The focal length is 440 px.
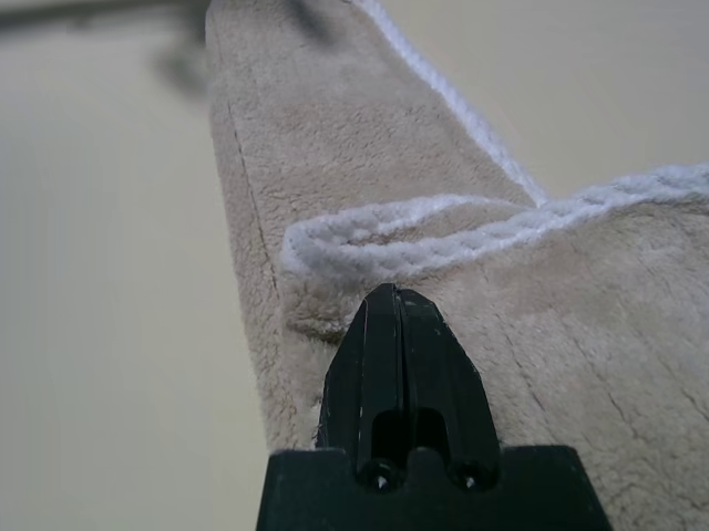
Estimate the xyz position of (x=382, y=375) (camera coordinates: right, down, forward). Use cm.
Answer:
(0.7, 2.1, 8.5)

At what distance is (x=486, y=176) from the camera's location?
0.566ft

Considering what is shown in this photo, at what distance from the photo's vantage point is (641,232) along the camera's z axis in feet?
0.48

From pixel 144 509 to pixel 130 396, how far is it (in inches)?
1.16

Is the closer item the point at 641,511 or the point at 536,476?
the point at 536,476

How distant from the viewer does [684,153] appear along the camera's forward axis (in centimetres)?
20.8

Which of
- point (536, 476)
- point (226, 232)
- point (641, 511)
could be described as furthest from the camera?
point (226, 232)

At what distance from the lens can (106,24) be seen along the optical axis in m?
0.28

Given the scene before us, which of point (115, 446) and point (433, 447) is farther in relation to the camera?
point (115, 446)

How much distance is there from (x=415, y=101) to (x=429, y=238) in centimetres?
9.2

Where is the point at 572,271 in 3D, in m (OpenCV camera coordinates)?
(0.071, 0.002, 0.138)

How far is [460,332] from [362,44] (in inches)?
7.41

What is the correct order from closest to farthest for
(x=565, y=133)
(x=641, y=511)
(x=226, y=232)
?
1. (x=641, y=511)
2. (x=226, y=232)
3. (x=565, y=133)

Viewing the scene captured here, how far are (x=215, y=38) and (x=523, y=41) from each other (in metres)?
0.20

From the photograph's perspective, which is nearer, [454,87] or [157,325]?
[157,325]

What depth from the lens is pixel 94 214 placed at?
161 mm

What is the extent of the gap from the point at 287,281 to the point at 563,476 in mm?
88

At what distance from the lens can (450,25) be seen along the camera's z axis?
301 mm

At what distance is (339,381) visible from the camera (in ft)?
0.29

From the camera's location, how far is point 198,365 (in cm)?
12.3

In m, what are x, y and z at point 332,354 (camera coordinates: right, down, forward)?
(-0.004, 0.024, 0.119)

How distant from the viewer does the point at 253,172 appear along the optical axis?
0.17m

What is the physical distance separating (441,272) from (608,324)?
0.164 ft
